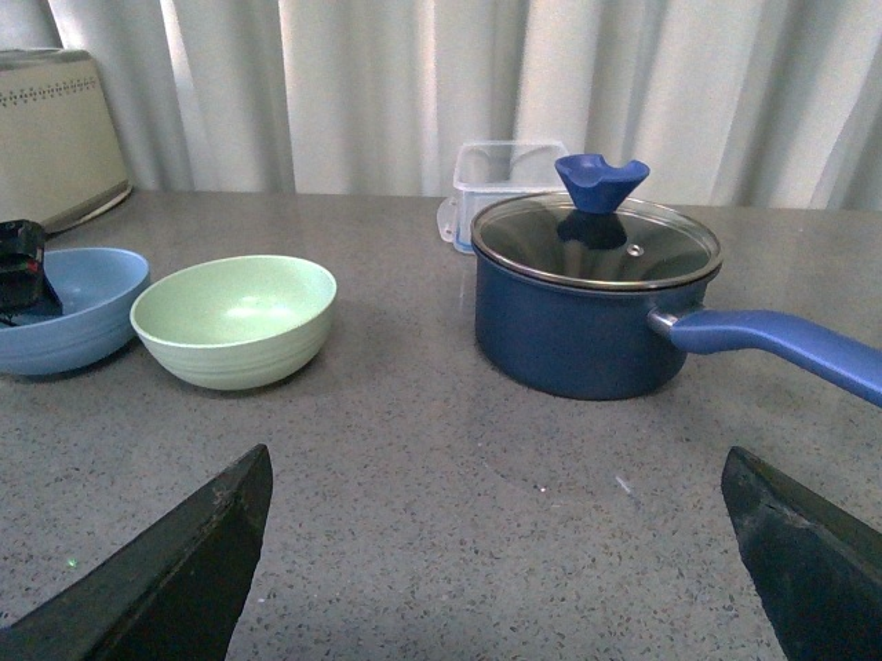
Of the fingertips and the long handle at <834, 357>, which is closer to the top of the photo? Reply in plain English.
The long handle at <834, 357> is nearer the top of the photo than the fingertips.
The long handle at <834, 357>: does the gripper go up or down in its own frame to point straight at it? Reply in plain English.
For pointing at the long handle at <834, 357>, the required vertical shift in the tool frame is down.
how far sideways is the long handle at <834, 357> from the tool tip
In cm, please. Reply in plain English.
The left-right offset of the long handle at <834, 357> with respect to the end effector is 17.0 cm to the right.
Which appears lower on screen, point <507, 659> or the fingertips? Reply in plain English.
Point <507, 659> is lower in the picture.
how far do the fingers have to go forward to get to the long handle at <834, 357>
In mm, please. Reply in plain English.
Along the gripper's pointing direction, the long handle at <834, 357> lies ahead of the fingertips by 134 mm.
